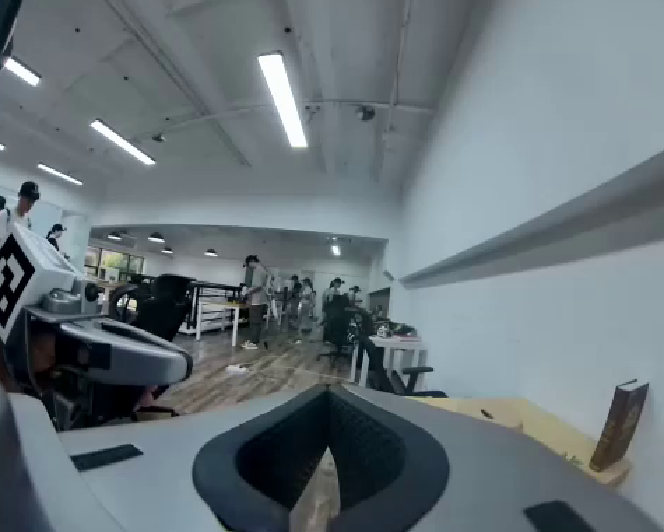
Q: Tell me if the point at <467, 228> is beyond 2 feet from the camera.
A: Yes
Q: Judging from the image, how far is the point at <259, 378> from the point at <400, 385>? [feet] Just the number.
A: 5.5
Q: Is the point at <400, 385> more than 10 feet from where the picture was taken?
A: No
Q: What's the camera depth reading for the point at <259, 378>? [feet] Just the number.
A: 7.2
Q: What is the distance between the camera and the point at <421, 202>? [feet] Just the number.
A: 7.0
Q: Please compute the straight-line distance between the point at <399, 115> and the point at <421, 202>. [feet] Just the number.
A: 3.2
